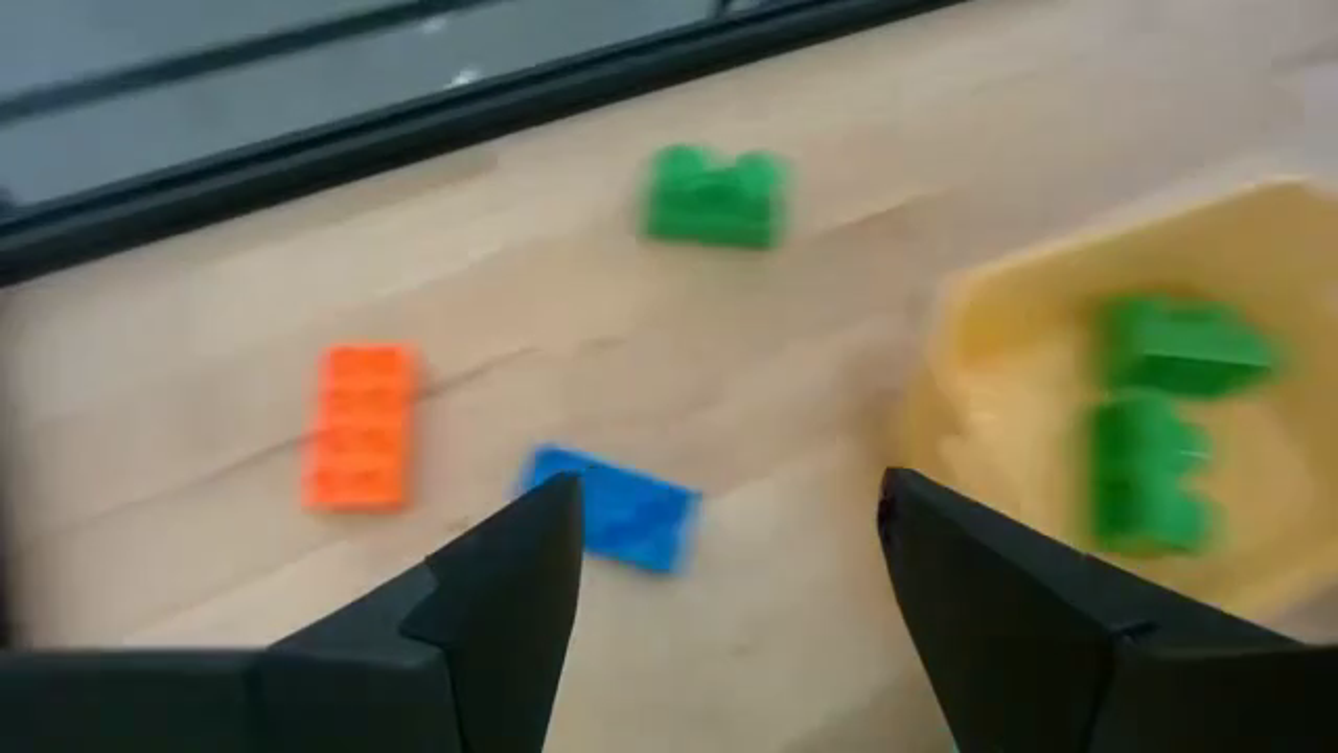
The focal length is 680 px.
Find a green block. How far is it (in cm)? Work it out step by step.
Position in the image: (713, 199)
Edges: (649, 190), (782, 203)
Size in pixels = √((782 - 649)² + (203 - 190)²) = 134 px
Real size ≈ 6.1 cm
Depth = focal length × real size / size in pixels = 680 × 6.1 / 134 = 31.0 cm
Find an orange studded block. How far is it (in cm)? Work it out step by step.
Position in the image: (360, 431)
Edges: (353, 511), (365, 347)
Size in pixels = √((365 - 353)² + (511 - 347)²) = 164 px
Real size ≈ 6.5 cm
Depth = focal length × real size / size in pixels = 680 × 6.5 / 164 = 27.0 cm
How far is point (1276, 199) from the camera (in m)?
0.276
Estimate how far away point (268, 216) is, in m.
0.311
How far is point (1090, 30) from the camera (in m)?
0.412
